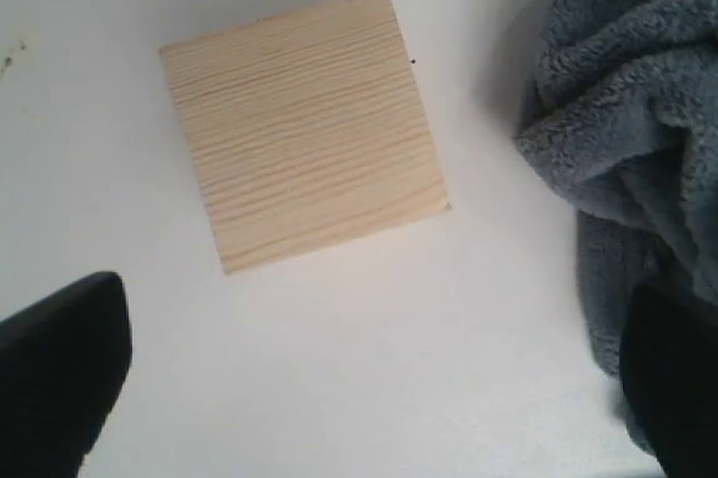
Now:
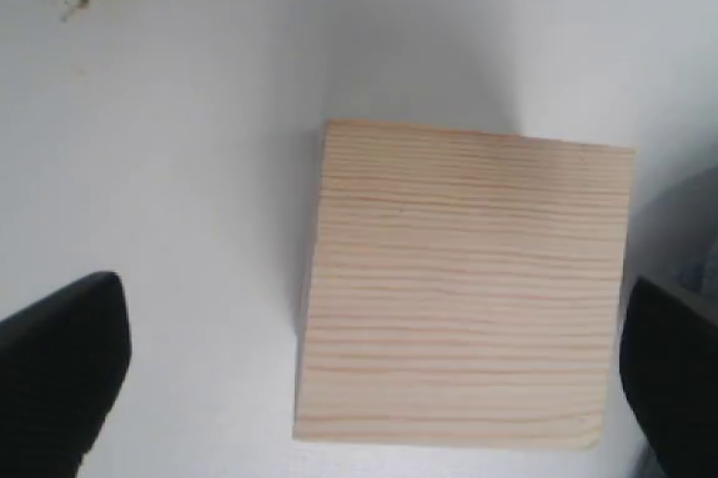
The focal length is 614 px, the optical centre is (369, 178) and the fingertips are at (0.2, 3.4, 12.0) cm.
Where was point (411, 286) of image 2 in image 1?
[264, 142]
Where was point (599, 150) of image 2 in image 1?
out of view
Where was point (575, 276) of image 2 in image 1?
[380, 92]
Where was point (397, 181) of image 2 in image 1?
[224, 73]
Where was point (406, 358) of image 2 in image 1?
[280, 193]
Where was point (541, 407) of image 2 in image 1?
[392, 193]
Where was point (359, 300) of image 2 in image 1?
[230, 165]
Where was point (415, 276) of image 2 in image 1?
[264, 134]
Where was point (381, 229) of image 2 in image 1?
[226, 110]
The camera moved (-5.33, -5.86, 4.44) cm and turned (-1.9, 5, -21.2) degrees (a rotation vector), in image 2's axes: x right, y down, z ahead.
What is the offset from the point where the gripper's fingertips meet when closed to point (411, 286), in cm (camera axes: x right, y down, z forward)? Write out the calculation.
Match in image 1: (264, 142)
Lens distortion: small
Without the rotation = (264, 142) rotated by (1.9, -5, 21.2) degrees = (233, 75)
Shift in y = 75 - 286 = -211 px
Pixels from centre = 75 - 178 = -103 px
Depth = (focal length * move down - pixels from centre * move ahead) / shift = (614 * (-5.86) - (-103) * 4.44) / (-211) = (-3598.04 - (-457.32)) / (-211) = -3140.72 / (-211) = 14.9 cm
Right of the camera = (x - centre x) * depth / focal length = (411 - 369) * 14.9 / 614 = 1.0 cm
Down from the camera = (y - centre y) * depth / focal length = (286 - 178) * 14.9 / 614 = 2.6 cm
From the fingertips = (right, down, depth) - fingertips = (1.0, 2.6, 14.9) - (0.2, 3.4, 12.0) = (0.8, -0.8, 2.9) cm
Between the fingers? no
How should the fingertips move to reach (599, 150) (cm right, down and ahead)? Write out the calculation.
Match in image 1: out of view, so can't triangulate
Estimated depth ≈ 15.4 cm
Right of the camera = (x - centre x) * depth / focal length = (599 - 369) * 15.4 / 614 = 5.8 cm
Down from the camera = (y - centre y) * depth / focal length = (150 - 178) * 15.4 / 614 = -0.7 cm
From the fingertips = (right, down, depth) - fingertips = (5.8, -0.7, 15.4) - (0.2, 3.4, 12.0) = (5.6, -4.1, 3.4) cm
Between the fingers? no
